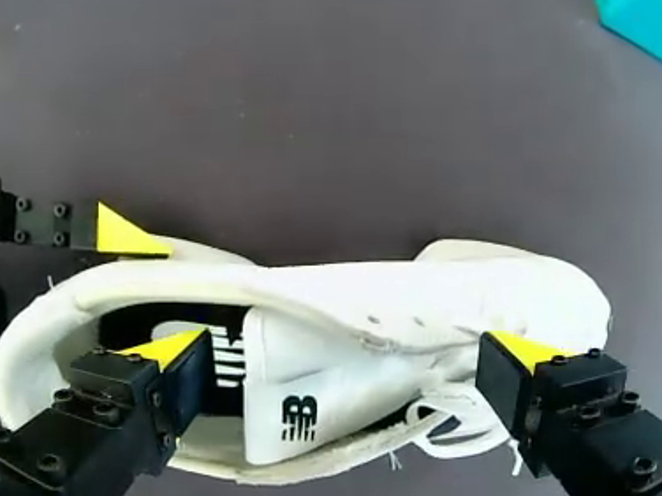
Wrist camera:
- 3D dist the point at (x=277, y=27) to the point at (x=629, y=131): 31 centimetres
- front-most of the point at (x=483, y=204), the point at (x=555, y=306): The point at (x=555, y=306)
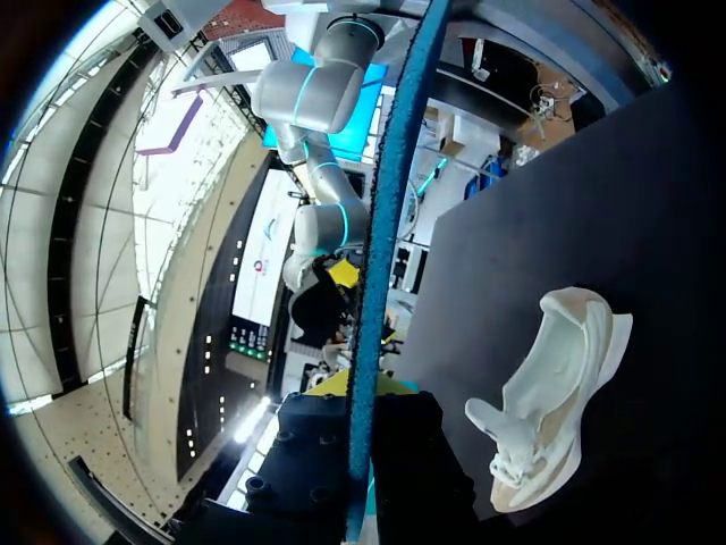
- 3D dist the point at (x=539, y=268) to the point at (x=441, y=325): 41 centimetres
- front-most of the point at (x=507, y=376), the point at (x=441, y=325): The point at (x=507, y=376)
